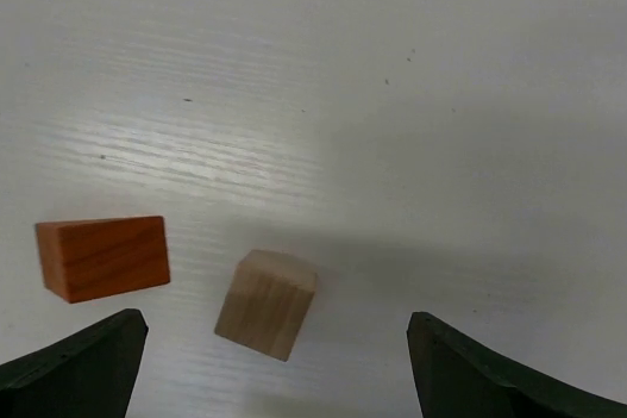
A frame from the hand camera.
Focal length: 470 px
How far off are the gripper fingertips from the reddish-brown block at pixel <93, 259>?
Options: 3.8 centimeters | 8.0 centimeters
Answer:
8.0 centimeters
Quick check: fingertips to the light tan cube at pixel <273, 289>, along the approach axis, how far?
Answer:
1.9 centimeters
